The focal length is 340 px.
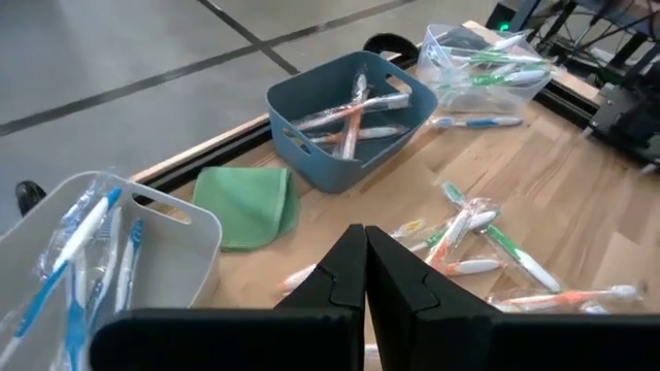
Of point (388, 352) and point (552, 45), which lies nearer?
point (388, 352)

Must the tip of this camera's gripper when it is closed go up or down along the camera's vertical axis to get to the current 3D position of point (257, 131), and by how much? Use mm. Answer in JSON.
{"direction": "up", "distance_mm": 92}

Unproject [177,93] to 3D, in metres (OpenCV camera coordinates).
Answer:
(-0.794, -0.490, 1.712)

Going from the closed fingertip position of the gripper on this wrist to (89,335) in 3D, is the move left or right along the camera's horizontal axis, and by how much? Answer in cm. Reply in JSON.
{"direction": "left", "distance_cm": 18.3}

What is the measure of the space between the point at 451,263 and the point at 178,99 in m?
1.69

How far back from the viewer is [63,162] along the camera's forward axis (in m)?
1.33

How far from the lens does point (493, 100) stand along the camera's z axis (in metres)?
0.57

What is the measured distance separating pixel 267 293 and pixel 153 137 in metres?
1.43

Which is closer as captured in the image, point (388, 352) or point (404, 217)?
point (388, 352)

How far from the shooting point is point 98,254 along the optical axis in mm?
264

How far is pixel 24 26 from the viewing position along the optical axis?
6.001 feet

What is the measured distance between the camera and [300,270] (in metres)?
0.34

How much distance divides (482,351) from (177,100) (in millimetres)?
1881

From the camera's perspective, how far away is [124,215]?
29.1cm

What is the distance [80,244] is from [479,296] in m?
0.37

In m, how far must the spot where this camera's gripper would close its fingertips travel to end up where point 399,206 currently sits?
0.32

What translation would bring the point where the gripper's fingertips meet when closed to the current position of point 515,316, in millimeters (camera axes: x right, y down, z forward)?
(9, -5, -74)

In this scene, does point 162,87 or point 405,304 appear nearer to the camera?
point 405,304

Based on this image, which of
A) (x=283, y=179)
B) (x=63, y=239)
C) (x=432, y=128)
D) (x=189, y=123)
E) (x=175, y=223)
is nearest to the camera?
(x=63, y=239)

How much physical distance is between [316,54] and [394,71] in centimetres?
186.9

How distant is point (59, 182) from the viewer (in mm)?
1269

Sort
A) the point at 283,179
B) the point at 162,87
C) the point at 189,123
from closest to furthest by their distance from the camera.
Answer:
1. the point at 283,179
2. the point at 189,123
3. the point at 162,87

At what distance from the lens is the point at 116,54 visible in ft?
5.99

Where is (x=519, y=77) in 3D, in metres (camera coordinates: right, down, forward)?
(0.310, -0.183, 0.549)

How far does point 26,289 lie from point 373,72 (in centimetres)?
44.1

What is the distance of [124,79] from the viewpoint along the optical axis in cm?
170.7

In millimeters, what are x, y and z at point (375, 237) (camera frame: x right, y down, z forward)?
(12, 14, 94)
